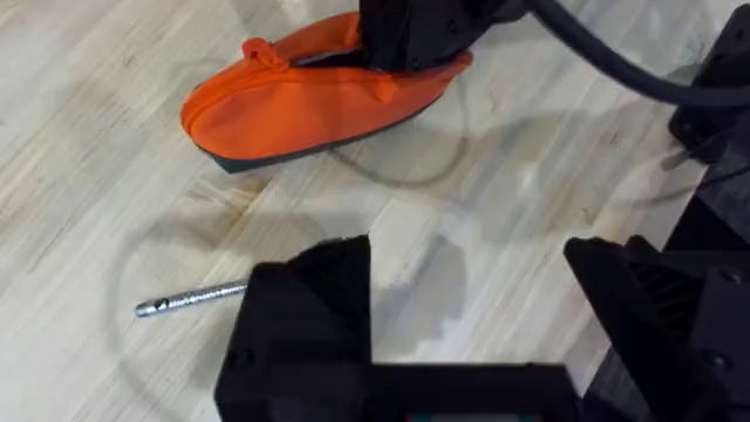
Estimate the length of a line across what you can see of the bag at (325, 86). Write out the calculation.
Physical size ≈ 9.3 cm
Edge pixels: (309, 25), (341, 144)
Apparent size = sqrt((341 - 309)^2 + (144 - 25)^2) = 123 px
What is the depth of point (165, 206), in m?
0.340
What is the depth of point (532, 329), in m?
0.407
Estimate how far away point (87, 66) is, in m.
0.335
